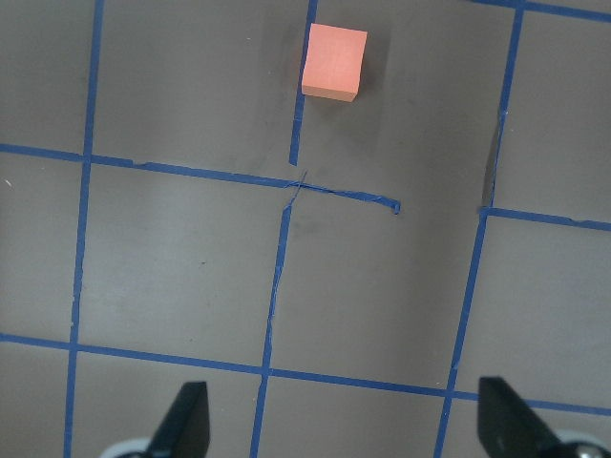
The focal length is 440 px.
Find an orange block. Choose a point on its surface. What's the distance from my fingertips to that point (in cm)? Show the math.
Where the fingertips would meet: pixel (340, 388), depth ≈ 16.0 cm
Orange block: pixel (331, 71), depth ≈ 46.1 cm
Ahead = object depth - fingertip depth = 46.1 - 16.0 = 30.1 cm
Right of the fingertips ≈ 1.3 cm
Down from the fingertips ≈ -22.2 cm
Straight-line distance = √(ahead² + right² + down²) = √(30.1² + 1.3² + (-22.2)²) = 37.4 cm
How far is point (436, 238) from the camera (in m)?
0.547
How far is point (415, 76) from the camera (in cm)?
52.1
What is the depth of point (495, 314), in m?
0.560
